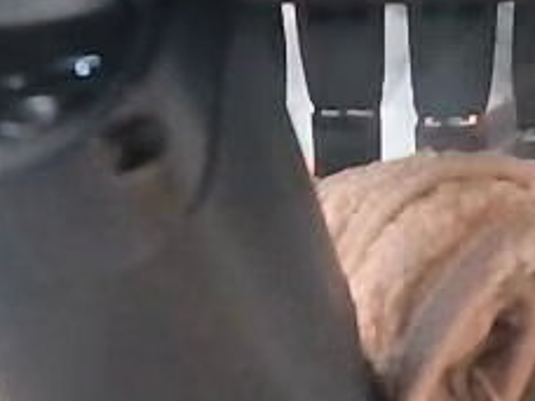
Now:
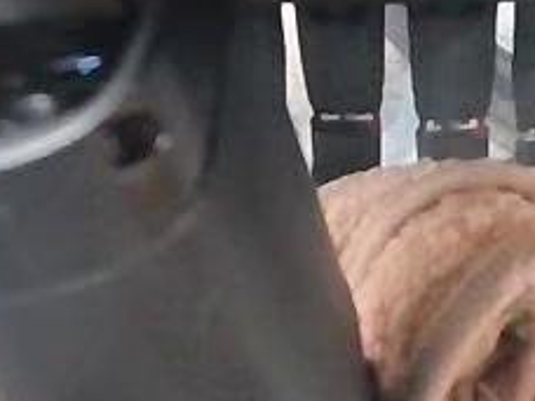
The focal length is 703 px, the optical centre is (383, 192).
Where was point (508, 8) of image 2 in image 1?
on the gripper
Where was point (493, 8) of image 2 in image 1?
on the gripper
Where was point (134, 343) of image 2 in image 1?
on the gripper
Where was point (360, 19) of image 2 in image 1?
on the gripper
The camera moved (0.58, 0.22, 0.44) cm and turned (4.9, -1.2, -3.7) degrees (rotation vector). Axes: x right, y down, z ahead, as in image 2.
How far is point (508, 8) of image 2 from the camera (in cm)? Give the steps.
In image 1: it moves with the camera, so can't triangulate
Depth by eye ≈ 11.1 cm
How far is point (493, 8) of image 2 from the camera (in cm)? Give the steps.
In image 1: it moves with the camera, so can't triangulate
Depth by eye ≈ 10.6 cm
